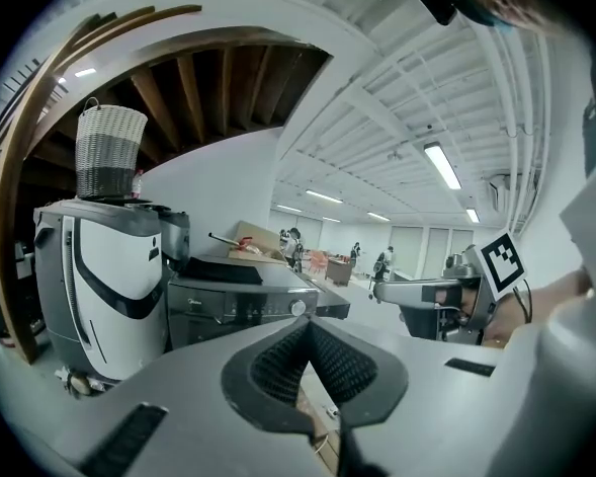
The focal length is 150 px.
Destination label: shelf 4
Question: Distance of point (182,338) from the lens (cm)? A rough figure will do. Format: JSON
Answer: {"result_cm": 44}

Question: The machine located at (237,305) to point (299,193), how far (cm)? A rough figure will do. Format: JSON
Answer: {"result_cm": 461}

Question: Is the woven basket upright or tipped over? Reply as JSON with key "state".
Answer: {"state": "upright"}

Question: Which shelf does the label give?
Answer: The label gives shelf 4.

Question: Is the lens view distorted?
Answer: Yes, strong fisheye curvature

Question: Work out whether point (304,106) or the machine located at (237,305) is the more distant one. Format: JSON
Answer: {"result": "point (304,106)"}

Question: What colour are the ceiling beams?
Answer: White

